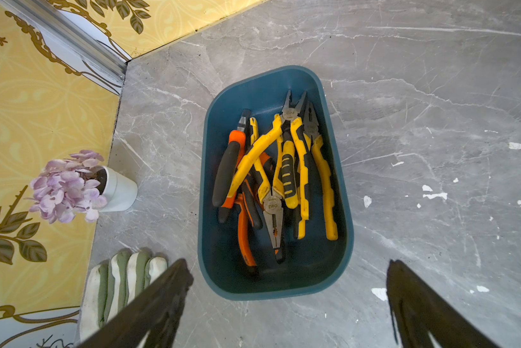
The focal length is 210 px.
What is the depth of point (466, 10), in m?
0.303
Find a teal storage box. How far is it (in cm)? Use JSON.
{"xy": [315, 263], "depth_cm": 24.7}
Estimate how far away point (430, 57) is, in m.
0.296
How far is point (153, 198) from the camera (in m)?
0.358
